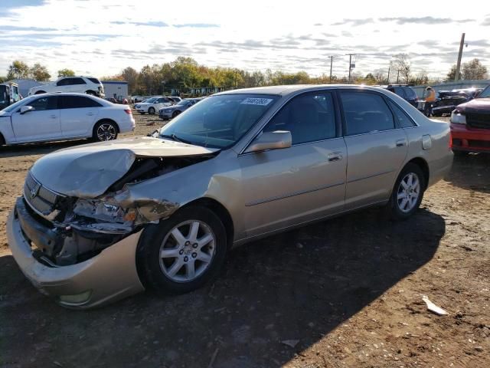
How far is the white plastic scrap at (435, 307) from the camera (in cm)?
312.9
